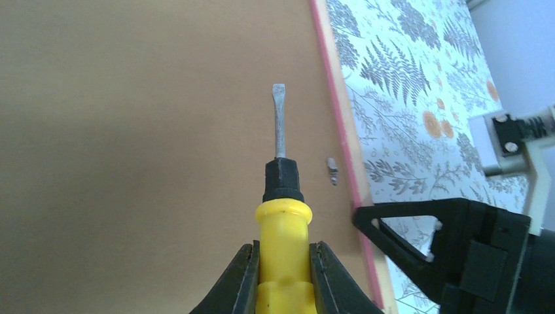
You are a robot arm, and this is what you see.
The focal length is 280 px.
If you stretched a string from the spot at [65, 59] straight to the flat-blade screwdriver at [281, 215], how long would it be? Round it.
The spot at [65, 59] and the flat-blade screwdriver at [281, 215] are 16 centimeters apart.
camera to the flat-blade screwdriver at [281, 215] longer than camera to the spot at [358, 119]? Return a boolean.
False
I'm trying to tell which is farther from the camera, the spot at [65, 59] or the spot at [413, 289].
Of the spot at [65, 59] and the spot at [413, 289], the one sitting further away is the spot at [413, 289].
